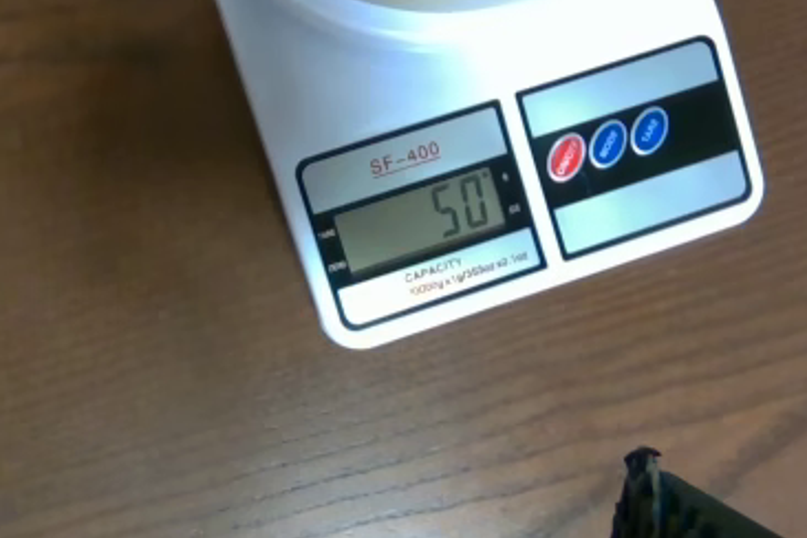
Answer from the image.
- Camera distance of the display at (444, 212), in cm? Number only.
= 22.3
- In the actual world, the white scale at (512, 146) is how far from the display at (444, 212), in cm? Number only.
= 3.0
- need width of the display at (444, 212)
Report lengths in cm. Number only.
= 2.0
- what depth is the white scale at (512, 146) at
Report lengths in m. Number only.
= 0.224
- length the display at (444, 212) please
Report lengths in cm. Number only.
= 5.1
